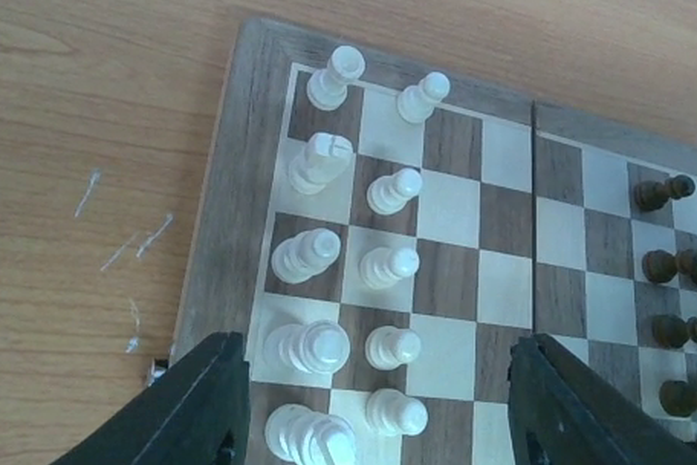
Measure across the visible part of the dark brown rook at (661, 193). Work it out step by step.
Physical size ≈ 3.0 cm
Opposite edges: (633, 199), (694, 187)
Size in pixels = √((694 − 633)² + (199 − 187)²) = 62 px
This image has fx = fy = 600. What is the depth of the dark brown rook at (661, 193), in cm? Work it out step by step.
Distance from the camera = focal length × physical size ÷ size in pixels = 600 × 3.0 ÷ 62 = 29.0 cm
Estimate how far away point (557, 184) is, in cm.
28.5
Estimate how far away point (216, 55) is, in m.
0.265
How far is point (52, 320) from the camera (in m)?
0.210
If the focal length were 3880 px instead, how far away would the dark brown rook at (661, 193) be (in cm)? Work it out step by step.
Distance from the camera = focal length × physical size ÷ size in pixels = 3880 × 3.0 ÷ 62 = 187.7 cm
